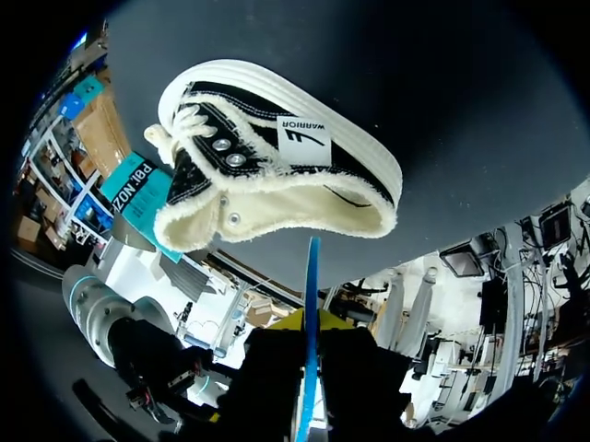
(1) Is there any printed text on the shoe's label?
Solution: Yes, the label has the word WARRIOR printed on it.
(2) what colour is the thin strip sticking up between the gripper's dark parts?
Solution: Blue
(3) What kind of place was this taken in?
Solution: It looks like a cluttered indoor workspace or lab with shelves, boxes and equipment.
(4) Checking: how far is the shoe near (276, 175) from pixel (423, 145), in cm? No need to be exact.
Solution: It's about 11 cm.
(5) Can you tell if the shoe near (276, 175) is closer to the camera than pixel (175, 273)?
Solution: yep
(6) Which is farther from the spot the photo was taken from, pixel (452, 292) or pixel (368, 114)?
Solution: Pixel (452, 292) is more distant.
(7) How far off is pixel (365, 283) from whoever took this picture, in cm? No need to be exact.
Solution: About 232 cm from the camera.
